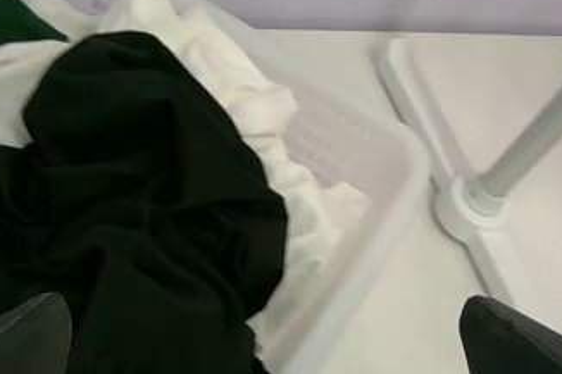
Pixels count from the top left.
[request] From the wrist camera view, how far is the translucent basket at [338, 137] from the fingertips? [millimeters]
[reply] 353
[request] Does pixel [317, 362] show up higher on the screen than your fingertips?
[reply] no
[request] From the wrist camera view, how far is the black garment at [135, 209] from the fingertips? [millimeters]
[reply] 222
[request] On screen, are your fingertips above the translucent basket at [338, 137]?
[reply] no
